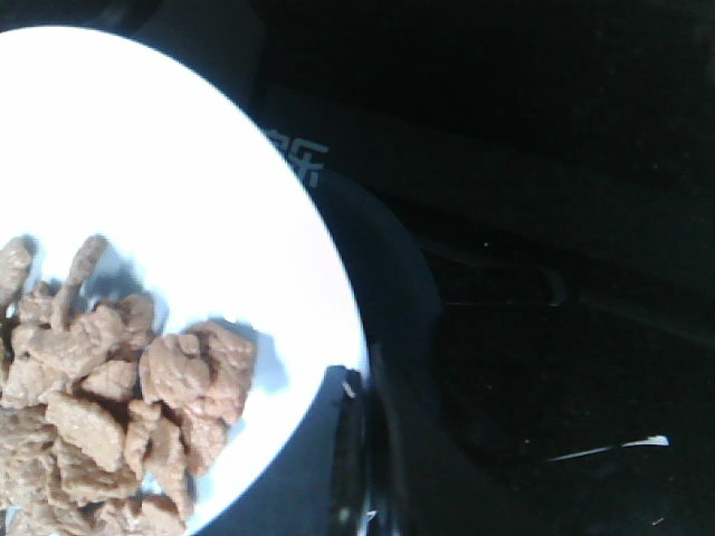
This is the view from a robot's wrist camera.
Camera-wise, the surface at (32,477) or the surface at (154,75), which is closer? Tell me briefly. The surface at (154,75), by the look of it.
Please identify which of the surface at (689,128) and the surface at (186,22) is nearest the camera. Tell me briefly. The surface at (689,128), by the look of it.
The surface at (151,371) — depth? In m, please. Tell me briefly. Its depth is about 0.139 meters.
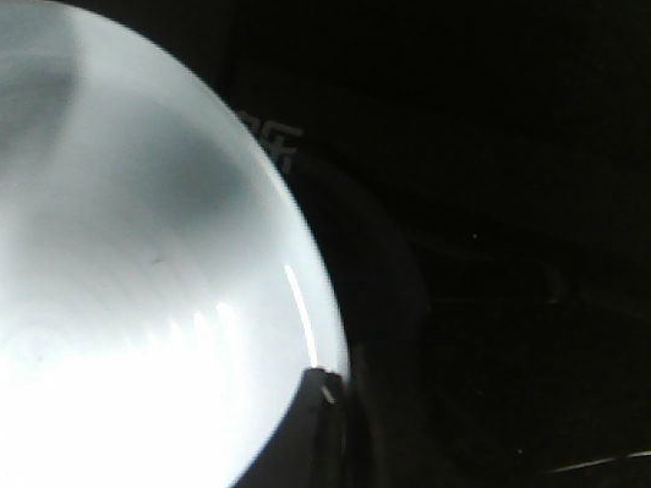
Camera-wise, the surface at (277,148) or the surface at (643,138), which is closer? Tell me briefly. The surface at (643,138), by the look of it.
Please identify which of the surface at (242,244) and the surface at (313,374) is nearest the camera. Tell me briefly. The surface at (313,374), by the look of it.
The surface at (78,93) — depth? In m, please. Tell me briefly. Its depth is about 0.133 meters.
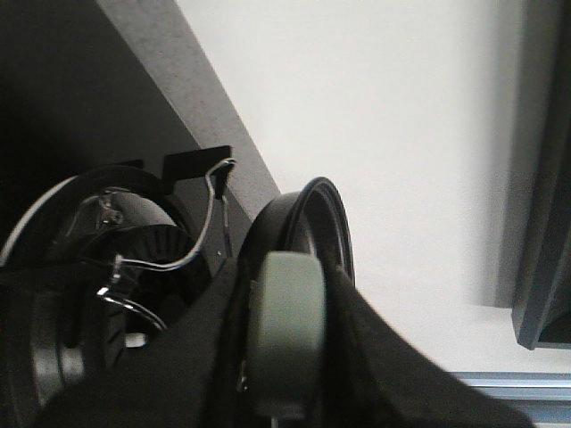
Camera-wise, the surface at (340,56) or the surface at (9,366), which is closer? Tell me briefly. The surface at (9,366), by the look of it.
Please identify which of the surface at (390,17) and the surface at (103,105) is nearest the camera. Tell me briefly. The surface at (103,105), by the look of it.
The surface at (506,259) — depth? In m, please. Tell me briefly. Its depth is about 0.658 meters.
